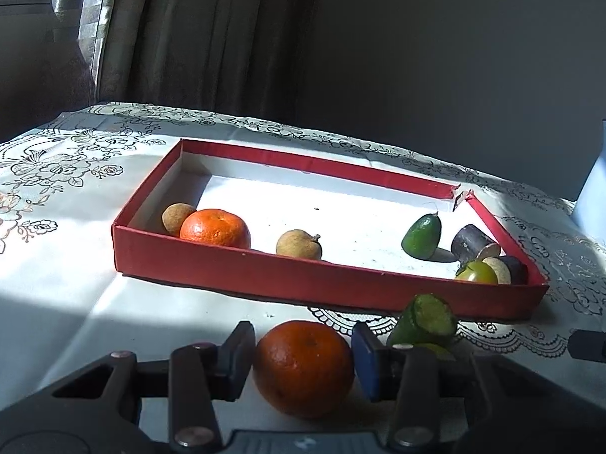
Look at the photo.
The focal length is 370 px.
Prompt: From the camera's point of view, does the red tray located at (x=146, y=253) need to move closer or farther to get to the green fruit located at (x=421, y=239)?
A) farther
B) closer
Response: A)

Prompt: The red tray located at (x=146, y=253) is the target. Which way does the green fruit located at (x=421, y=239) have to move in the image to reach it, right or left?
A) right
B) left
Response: B)

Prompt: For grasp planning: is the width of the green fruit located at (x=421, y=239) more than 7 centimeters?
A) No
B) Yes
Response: A)

